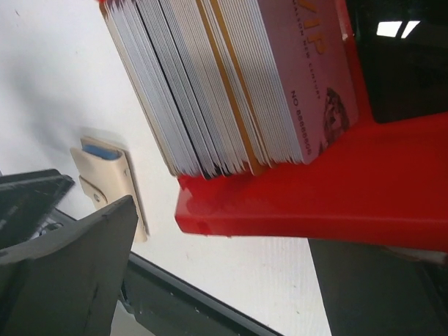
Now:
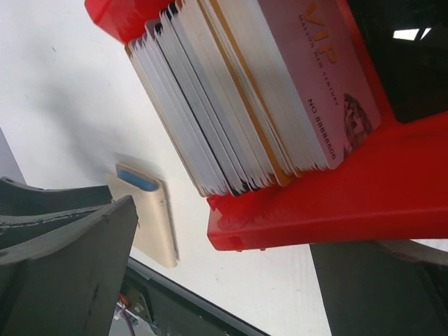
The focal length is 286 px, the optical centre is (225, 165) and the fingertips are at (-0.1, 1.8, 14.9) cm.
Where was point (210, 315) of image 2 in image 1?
[181, 292]
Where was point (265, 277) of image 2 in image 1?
[234, 253]
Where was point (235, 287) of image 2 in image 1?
[205, 263]
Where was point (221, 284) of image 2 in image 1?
[191, 261]
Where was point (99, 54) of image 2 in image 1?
[67, 19]
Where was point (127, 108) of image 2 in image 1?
[93, 78]
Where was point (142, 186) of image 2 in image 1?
[105, 157]
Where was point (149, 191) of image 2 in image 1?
[112, 160]
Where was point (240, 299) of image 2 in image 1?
[210, 276]
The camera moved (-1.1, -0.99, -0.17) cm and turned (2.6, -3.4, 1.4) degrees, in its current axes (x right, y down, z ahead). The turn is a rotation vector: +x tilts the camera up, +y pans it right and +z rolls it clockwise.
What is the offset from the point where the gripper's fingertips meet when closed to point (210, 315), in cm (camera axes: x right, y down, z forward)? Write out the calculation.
In image 1: (181, 292)
Lens distortion: small
With the camera's turn undone = (181, 292) rotated by (-2.6, 3.4, -1.4) degrees = (201, 308)
Parallax in x = 201 - 210 = -9 px, too small to triangulate
Depth by eye: about 33.5 cm
Right of the camera: about -1.8 cm
Down from the camera: about 17.9 cm
From the fingertips = (right, down, depth) - fingertips = (-1.8, 17.9, 33.5) - (-0.1, 1.8, 14.9) = (-1.7, 16.1, 18.6) cm
Would closing now pinch that exact spot? no
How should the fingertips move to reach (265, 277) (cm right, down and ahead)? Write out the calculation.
In image 1: (234, 253)
Lens distortion: small, but the shift is too small to rely on once the turn is undone
Depth by eye: about 24.9 cm
Right of the camera = (x - centre x) * depth / focal length = (265 - 225) * 24.9 / 286 = 3.5 cm
Down from the camera = (y - centre y) * depth / focal length = (277 - 165) * 24.9 / 286 = 9.8 cm
From the fingertips = (right, down, depth) - fingertips = (3.5, 9.8, 24.9) - (-0.1, 1.8, 14.9) = (3.6, 8.0, 10.0) cm
Would closing now pinch that exact spot? no
